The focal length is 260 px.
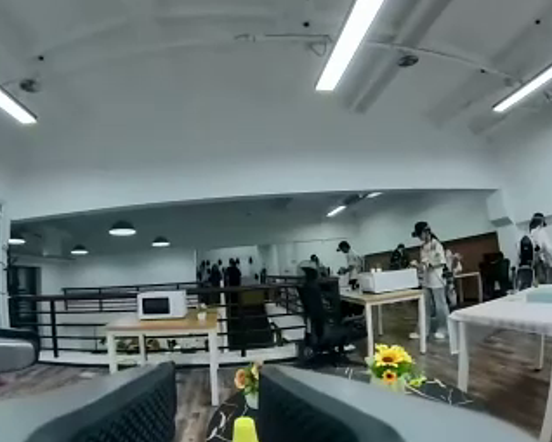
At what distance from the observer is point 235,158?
3494 mm

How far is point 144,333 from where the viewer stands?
195.8 cm

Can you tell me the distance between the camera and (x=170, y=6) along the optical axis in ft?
7.033

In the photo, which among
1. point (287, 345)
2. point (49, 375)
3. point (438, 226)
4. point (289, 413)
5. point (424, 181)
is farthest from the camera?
point (438, 226)

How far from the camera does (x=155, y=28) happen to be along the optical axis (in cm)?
235.1

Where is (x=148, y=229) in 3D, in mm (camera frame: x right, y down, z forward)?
(-2357, 147, 4476)

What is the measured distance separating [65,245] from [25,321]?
5.844 ft

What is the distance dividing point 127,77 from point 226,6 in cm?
151.8

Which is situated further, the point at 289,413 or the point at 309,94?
the point at 309,94

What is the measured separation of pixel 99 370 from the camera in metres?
2.514

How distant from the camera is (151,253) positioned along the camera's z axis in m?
4.394

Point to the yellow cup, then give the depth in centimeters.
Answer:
(245, 437), 54.5 centimeters

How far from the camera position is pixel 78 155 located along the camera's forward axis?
3.010 metres

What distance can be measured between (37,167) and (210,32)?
3.109 meters

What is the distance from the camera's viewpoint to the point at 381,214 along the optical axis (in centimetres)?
581.7

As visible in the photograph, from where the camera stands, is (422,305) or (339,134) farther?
(339,134)

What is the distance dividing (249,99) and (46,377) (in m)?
4.617

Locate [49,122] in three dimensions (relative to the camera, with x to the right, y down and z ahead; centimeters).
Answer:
(-330.3, -158.9, 289.9)
